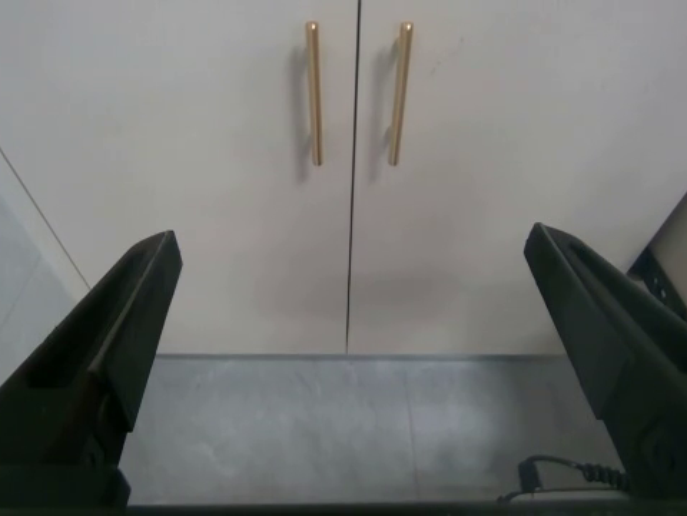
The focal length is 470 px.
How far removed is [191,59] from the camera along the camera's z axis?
1.357ft

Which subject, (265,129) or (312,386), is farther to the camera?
(312,386)

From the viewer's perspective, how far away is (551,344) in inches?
33.01

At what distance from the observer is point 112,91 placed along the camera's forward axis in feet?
1.411

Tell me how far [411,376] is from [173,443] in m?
0.456

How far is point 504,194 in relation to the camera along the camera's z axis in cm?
56.4

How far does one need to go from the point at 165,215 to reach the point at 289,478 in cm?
49.7

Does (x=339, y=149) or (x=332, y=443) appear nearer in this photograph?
(x=339, y=149)

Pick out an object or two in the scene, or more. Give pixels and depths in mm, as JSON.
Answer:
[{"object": "cabinet doors", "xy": [465, 214], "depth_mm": 585}]

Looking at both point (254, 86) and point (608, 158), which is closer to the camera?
point (254, 86)

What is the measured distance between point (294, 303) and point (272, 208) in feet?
0.643

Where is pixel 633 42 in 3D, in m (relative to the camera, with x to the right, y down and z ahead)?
(0.260, -0.194, 0.431)

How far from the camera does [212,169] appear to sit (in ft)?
1.671

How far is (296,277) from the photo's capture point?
26.04 inches

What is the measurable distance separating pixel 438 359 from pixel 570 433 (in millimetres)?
266

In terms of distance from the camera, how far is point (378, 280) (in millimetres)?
676

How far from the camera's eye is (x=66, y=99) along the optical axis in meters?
0.433

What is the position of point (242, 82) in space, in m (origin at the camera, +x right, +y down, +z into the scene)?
(-0.095, -0.164, 0.434)
